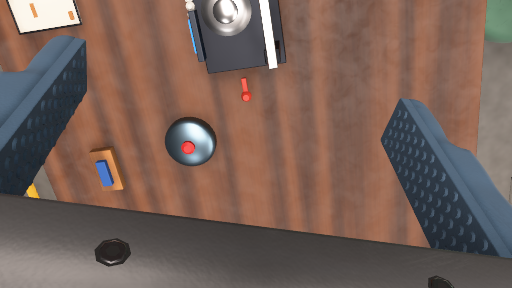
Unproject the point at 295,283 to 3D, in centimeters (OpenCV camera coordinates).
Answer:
(0.6, 2.0, 6.1)

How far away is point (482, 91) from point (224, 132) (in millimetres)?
1273

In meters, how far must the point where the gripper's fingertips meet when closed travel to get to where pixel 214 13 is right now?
0.614

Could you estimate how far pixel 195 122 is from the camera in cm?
86.4

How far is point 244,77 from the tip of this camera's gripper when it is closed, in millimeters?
657

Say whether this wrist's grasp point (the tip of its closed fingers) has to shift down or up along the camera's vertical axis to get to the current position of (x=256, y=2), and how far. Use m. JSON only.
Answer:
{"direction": "up", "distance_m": 0.230}

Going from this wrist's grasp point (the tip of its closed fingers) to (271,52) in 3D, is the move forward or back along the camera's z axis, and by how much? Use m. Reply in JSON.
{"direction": "forward", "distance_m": 0.511}

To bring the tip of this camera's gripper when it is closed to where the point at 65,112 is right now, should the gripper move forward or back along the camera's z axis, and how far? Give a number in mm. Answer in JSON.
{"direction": "back", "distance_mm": 26}

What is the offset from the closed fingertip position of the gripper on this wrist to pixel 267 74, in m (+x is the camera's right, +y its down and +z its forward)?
(0.026, -0.120, 0.682)

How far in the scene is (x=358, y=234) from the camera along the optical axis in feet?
3.233

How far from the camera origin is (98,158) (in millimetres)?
912

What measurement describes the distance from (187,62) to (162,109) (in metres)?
0.117

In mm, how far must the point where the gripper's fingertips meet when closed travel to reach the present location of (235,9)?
608

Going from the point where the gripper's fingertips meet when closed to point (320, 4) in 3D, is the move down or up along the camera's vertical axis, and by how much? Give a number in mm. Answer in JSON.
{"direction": "up", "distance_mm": 239}

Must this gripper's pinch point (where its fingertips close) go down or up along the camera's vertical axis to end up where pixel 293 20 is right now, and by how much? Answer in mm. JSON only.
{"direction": "up", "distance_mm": 214}

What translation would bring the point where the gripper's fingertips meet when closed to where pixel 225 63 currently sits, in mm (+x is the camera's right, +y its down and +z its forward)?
(-54, -132, 631)

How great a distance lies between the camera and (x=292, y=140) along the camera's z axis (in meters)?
0.892

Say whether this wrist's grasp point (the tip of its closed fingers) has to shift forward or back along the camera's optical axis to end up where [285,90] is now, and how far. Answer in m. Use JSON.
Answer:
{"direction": "forward", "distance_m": 0.694}

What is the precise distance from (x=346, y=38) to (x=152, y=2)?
37.2cm

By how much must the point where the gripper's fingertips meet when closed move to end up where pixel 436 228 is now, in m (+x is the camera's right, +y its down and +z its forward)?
(0.055, 0.042, -0.031)
